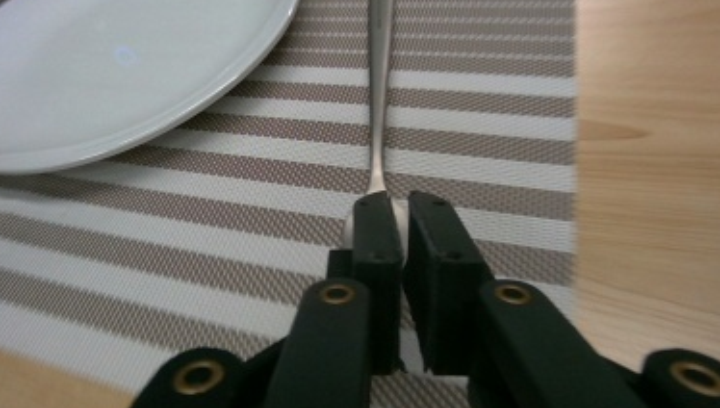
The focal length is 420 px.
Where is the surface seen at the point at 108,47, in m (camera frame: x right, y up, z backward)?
(-0.141, 0.088, -0.235)

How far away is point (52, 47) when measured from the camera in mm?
245

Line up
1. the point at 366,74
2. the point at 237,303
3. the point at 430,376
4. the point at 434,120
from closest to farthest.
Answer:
1. the point at 430,376
2. the point at 237,303
3. the point at 434,120
4. the point at 366,74

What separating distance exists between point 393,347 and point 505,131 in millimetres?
107

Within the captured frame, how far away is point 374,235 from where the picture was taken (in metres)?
0.085

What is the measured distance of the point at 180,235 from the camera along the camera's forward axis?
15.8cm

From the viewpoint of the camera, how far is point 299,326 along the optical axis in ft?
0.208

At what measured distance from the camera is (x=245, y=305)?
138 millimetres

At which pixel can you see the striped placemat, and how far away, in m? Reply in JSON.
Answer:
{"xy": [195, 226], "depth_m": 0.159}

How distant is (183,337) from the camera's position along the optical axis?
13.5 centimetres

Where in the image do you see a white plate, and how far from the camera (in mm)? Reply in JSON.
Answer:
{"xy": [110, 60], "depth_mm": 227}

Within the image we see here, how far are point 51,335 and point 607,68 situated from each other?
0.230 metres

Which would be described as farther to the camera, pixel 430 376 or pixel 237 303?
pixel 237 303

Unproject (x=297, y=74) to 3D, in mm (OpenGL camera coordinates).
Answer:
(-30, 61, -198)

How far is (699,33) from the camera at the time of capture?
0.549 feet

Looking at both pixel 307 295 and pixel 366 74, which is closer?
pixel 307 295

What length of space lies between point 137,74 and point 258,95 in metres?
0.073

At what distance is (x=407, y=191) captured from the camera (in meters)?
0.151

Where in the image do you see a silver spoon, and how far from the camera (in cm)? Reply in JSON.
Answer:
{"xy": [376, 89], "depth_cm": 17.6}
